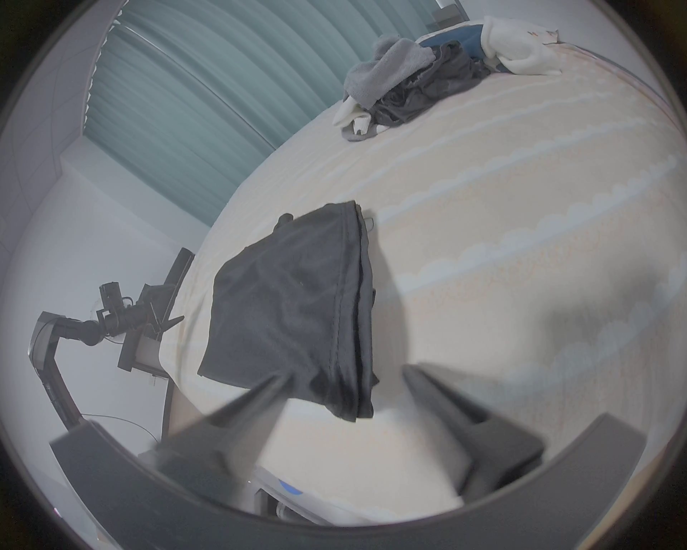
Query: How much larger is the depth of the point at (189, 340) than that of the point at (297, 339)? In mm, please.
Result: about 226mm
Query: Which lies at the greater depth: the point at (501, 374) or the point at (407, 107)?
Result: the point at (407, 107)
Query: Which is nearer to the camera, would you say: the point at (329, 225) or the point at (384, 418)?
Result: the point at (384, 418)
Query: The point at (191, 223) — depth? In mm, please.
Result: about 2054mm
Query: How far do you reckon the point at (191, 223) is from the point at (384, 418)? In mm, please.
Result: about 2978mm
Query: What distance is there between the point at (297, 339) and the point at (189, 340)? In mm, please.
Result: about 438mm
Query: Can you measure the point at (501, 374) to the point at (407, 107)? In mm, please.
Result: about 340mm
